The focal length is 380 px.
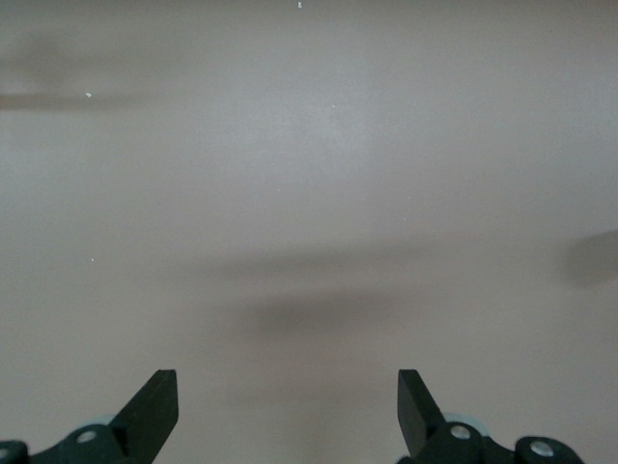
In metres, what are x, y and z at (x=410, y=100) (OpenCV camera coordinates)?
(0.142, -0.195, 0.535)

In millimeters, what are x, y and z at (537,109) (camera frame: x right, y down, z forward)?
(326, -183, 536)

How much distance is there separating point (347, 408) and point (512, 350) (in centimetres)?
28.5

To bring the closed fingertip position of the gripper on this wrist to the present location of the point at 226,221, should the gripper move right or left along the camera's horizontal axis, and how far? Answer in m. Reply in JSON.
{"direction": "left", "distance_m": 0.119}

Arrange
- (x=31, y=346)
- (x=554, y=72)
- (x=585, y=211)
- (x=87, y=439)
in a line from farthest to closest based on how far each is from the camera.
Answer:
(x=31, y=346) → (x=585, y=211) → (x=554, y=72) → (x=87, y=439)

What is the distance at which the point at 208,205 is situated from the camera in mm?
562

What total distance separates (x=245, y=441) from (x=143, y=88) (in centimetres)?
58.3

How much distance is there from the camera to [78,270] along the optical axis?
58.1cm

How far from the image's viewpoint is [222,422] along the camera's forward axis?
62.6 centimetres

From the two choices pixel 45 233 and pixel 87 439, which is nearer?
pixel 87 439

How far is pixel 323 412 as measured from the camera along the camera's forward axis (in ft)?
2.04

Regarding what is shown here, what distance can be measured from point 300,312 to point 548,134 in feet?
1.49

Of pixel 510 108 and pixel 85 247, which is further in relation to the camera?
pixel 85 247

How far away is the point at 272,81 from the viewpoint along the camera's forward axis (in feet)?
1.74

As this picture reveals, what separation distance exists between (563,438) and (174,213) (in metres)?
0.74

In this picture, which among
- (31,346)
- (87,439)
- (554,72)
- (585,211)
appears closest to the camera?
(87,439)

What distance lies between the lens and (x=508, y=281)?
1.907ft

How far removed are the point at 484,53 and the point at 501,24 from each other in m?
0.04

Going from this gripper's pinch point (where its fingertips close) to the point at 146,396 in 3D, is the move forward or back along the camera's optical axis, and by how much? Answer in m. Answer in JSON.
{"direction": "back", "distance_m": 0.037}

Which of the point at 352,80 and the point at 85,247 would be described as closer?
the point at 352,80

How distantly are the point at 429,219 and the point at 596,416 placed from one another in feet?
1.46

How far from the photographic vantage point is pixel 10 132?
0.55m

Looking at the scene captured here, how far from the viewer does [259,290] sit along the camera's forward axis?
58.5cm

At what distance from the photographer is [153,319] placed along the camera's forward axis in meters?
0.59

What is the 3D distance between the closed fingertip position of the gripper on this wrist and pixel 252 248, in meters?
0.42

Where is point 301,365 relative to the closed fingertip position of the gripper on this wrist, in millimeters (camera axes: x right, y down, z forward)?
(-6, 148, 443)

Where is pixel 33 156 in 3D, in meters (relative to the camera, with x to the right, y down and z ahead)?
(-0.414, -0.119, 0.551)
